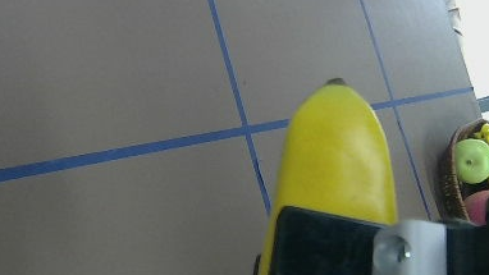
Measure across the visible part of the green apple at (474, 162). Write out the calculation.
Real size: about 7.5 cm
Opposite edges: (474, 140), (474, 183)
Size in the image = 183 - 140 = 43 px
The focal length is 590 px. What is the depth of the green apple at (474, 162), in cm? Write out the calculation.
Depth = focal length * real size / size in the image = 590 * 7.5 / 43 = 102.9 cm
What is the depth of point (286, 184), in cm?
18.7
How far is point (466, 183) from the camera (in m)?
1.042
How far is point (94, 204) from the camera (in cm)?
51.9
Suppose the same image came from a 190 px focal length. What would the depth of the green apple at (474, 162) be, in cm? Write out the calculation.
Depth = focal length * real size / size in the image = 190 * 7.5 / 43 = 33.1 cm
